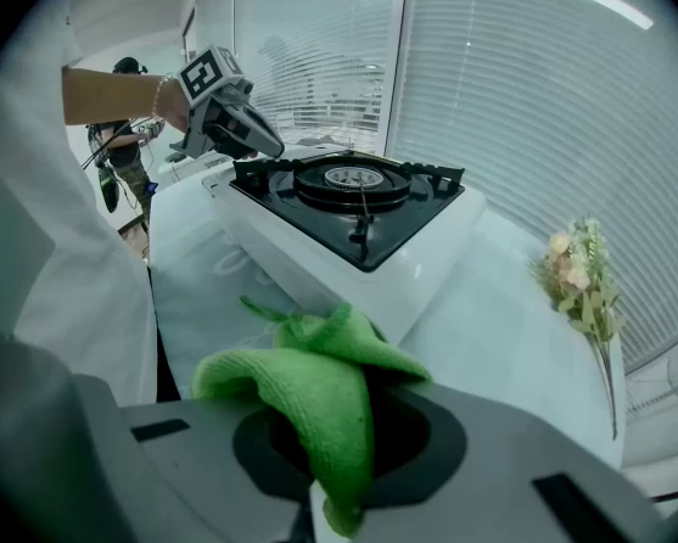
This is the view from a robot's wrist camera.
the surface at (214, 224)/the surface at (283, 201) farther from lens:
the surface at (214, 224)
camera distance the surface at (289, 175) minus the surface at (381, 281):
10.2 cm
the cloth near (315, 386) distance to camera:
6.4 cm
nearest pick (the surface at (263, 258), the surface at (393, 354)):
the surface at (393, 354)
